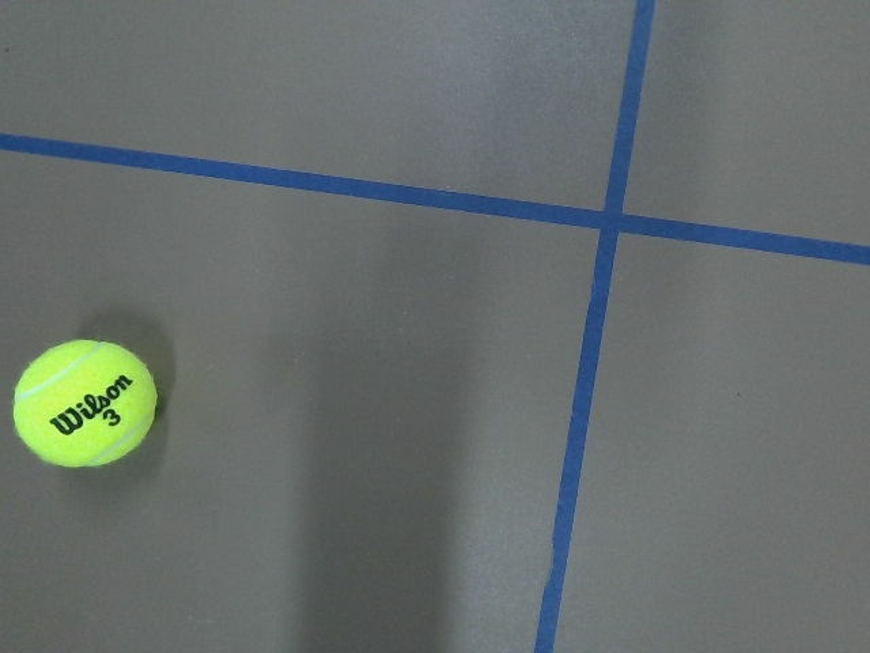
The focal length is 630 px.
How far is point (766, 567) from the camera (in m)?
0.340
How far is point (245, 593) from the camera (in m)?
0.368
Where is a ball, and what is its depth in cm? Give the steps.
Position in the image: (86, 397)
Edges: (85, 340), (85, 465)
Apparent size = 465 - 340 = 125 px
True size ~ 6.5 cm
Distance = focal length * true size / apparent size = 630 * 6.5 / 125 = 32.8 cm
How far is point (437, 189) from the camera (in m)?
0.362
